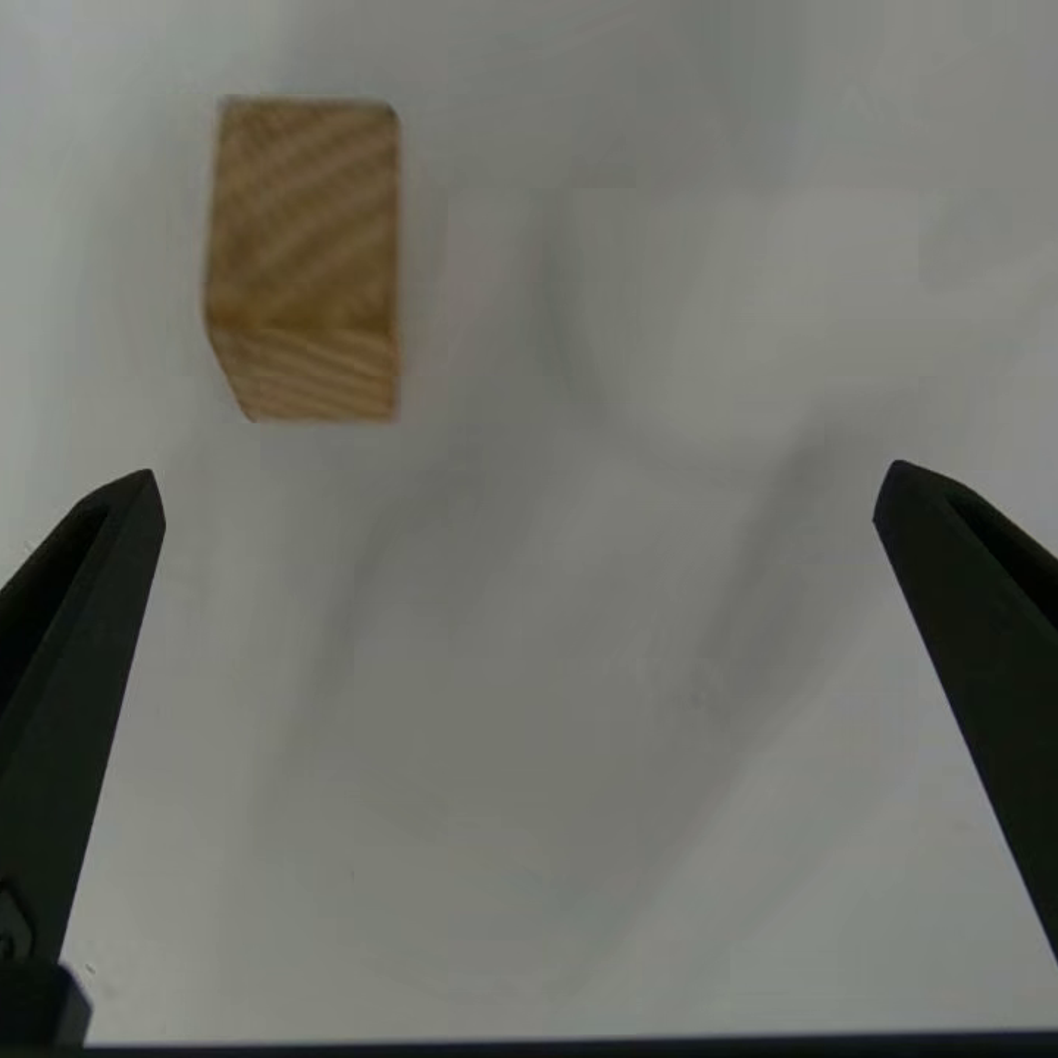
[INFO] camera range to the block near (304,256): 13 cm.
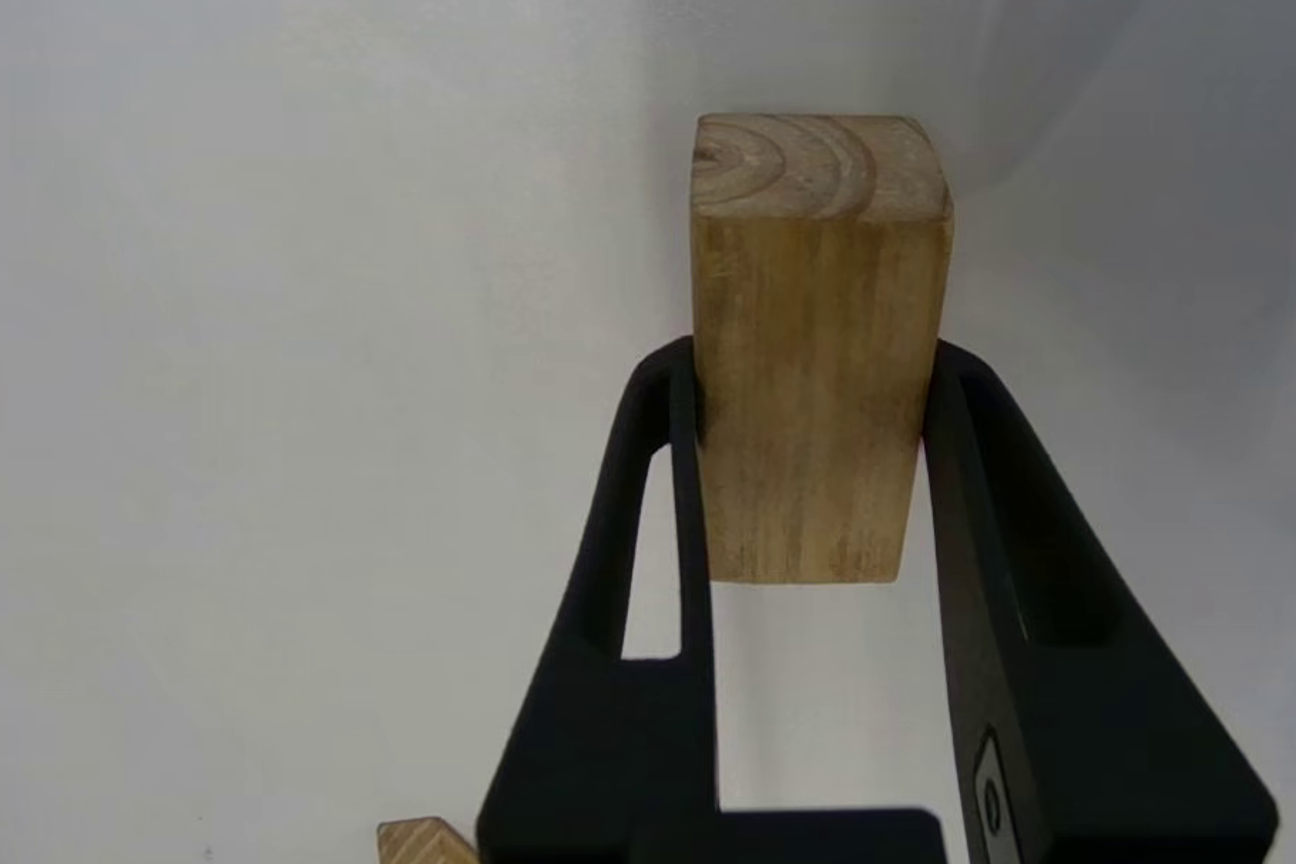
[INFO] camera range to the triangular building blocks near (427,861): 27 cm.
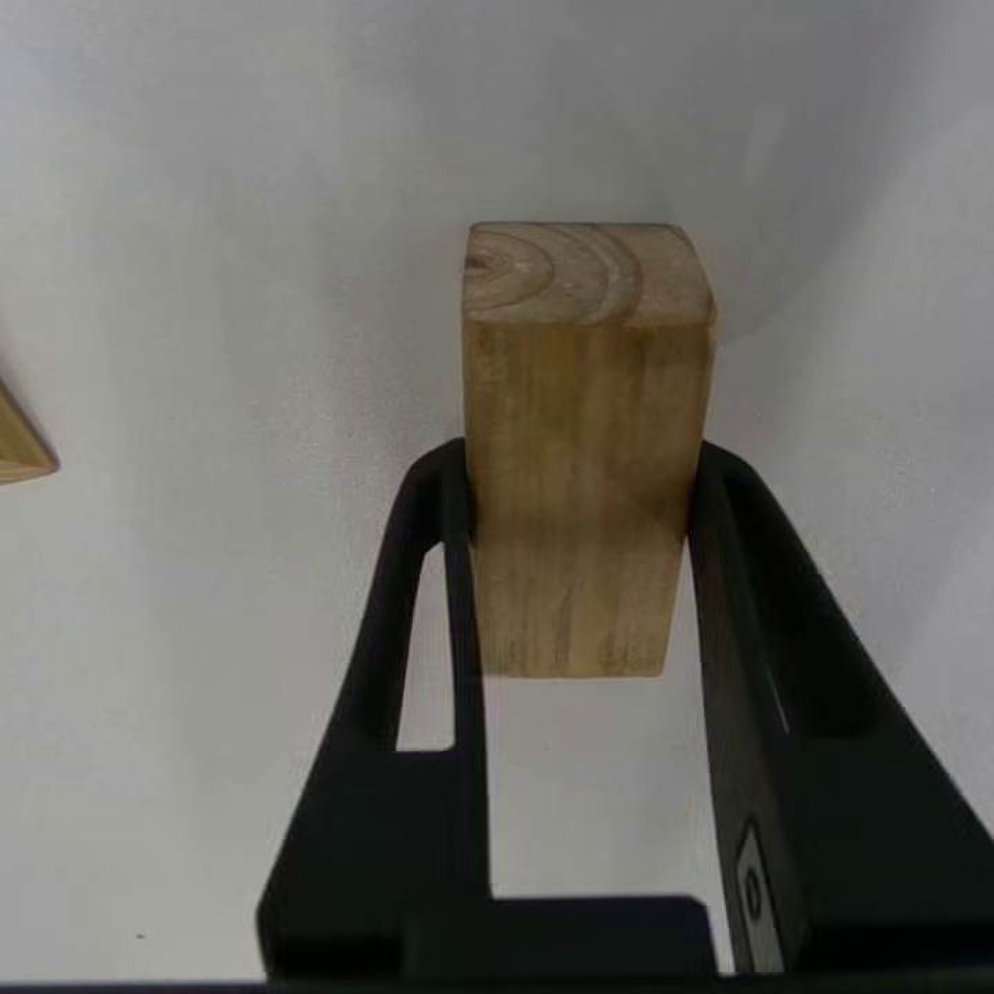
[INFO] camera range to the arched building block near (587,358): 10 cm.
